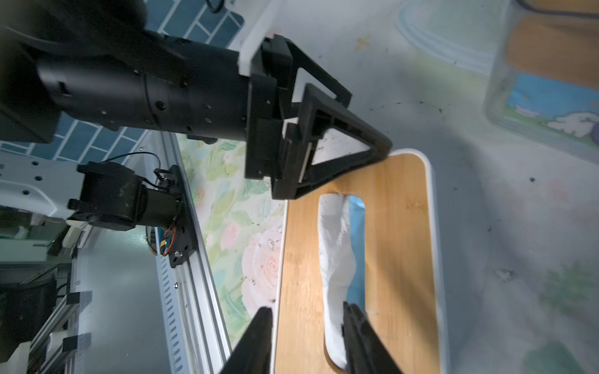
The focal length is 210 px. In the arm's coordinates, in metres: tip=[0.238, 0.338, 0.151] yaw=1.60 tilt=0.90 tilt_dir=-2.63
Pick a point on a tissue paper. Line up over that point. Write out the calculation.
Tissue paper: pixel (334, 252)
Going straight down, the gripper lands at: (346, 297)
Gap right in the image ≈ -0.006 m
Gap up in the image ≈ 0.027 m
Image right, in the arm's axes = (cos(yaw), sin(yaw)) = (cos(1.60), sin(1.60)) = (-0.029, 1.000)
Image up, in the arm's axes = (-sin(yaw), cos(yaw)) = (-1.000, -0.029)
Move = gap right × image right + gap up × image up = -0.006 × (-0.029, 1.000) + 0.027 × (-1.000, -0.029) = (-0.027, -0.007) m
Target = tip + move = (0.238, 0.338) + (-0.027, -0.007) = (0.211, 0.331) m
Length of the move = √((-0.027)² + (-0.007)²) = 0.028 m
Lined up already (within 0.02 m)? 0.028 ≥ 0.02, so no
